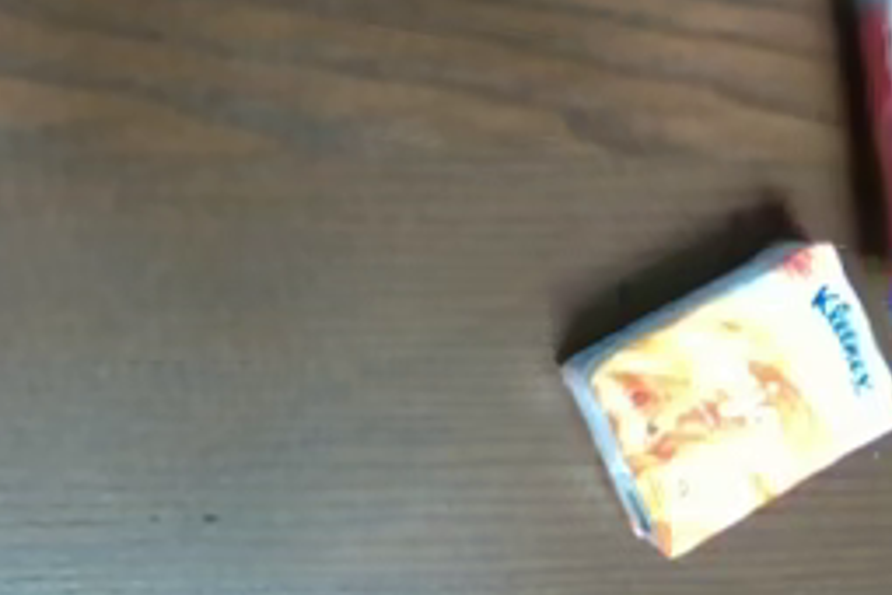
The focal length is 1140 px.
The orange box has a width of 76 millimeters.
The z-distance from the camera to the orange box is 284 millimeters.
